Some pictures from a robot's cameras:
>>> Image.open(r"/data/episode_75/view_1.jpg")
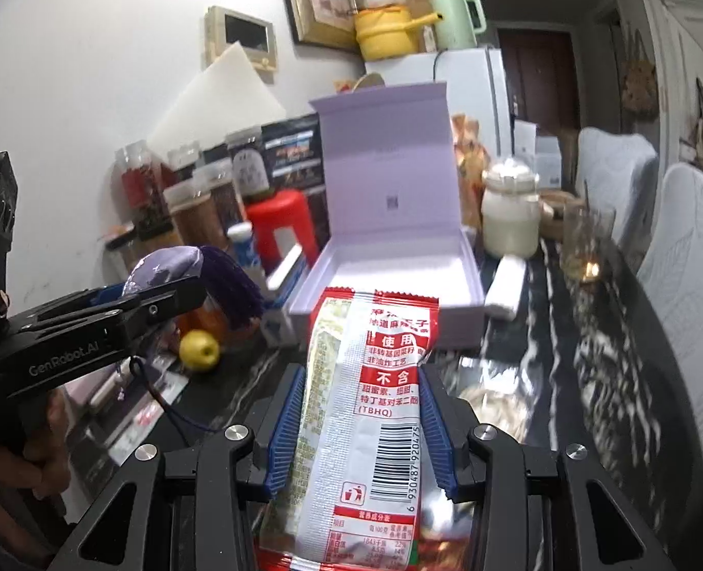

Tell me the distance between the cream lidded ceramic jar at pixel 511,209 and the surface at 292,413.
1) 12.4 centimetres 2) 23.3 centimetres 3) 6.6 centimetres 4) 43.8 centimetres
4
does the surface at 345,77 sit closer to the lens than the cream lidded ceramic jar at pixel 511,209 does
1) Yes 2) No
2
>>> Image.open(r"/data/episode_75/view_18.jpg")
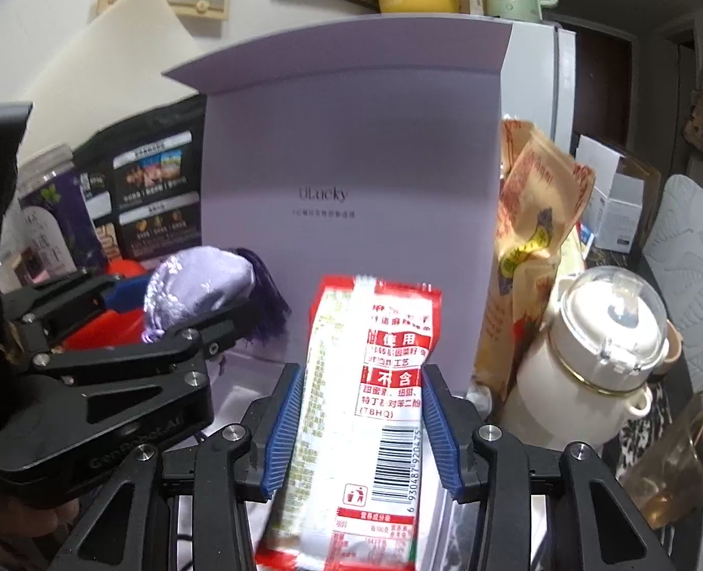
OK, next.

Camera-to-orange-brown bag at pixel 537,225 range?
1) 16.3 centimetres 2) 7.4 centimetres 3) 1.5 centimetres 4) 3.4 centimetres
1
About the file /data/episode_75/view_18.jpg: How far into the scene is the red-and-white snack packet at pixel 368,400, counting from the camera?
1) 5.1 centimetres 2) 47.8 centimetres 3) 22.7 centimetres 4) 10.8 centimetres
4
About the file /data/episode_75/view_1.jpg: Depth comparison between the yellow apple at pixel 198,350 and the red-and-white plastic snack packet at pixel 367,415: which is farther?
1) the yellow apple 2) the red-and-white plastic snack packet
1
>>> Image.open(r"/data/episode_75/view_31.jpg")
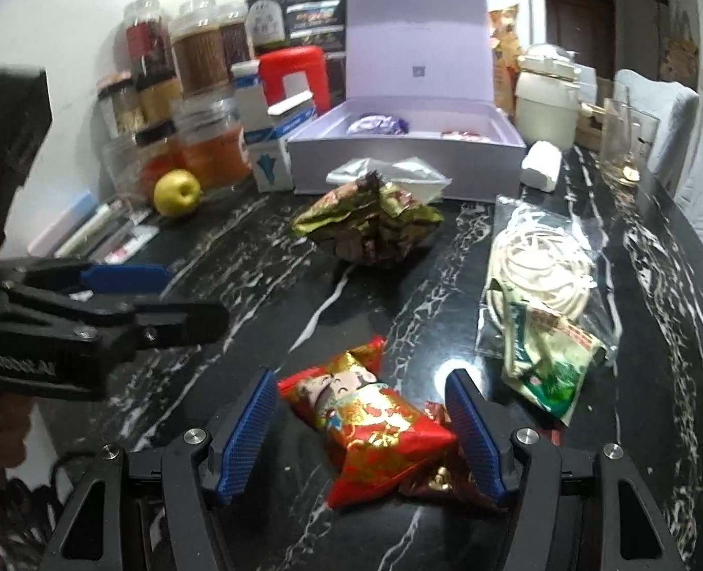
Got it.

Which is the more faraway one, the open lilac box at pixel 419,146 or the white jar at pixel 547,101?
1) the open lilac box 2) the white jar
2
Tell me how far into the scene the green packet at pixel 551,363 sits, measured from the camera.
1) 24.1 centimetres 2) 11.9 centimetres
2
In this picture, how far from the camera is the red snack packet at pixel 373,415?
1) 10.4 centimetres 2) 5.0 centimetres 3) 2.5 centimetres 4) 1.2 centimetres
1
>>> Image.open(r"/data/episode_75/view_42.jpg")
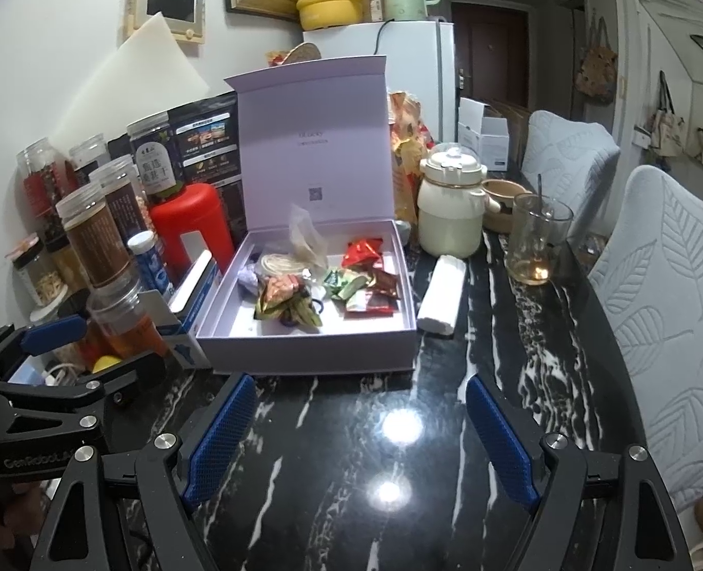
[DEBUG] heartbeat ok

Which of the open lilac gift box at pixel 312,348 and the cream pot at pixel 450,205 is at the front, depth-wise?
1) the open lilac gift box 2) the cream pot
1
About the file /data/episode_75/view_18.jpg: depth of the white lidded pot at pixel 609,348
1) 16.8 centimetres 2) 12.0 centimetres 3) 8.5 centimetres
2
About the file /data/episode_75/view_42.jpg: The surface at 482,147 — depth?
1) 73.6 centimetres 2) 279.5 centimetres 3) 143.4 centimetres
1
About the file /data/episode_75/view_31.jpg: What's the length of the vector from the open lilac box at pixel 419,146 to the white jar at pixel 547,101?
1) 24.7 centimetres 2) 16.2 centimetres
1
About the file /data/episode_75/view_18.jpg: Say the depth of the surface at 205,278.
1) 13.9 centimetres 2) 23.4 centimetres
1
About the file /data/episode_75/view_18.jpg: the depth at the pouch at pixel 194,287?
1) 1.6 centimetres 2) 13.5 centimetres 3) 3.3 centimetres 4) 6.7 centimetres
2
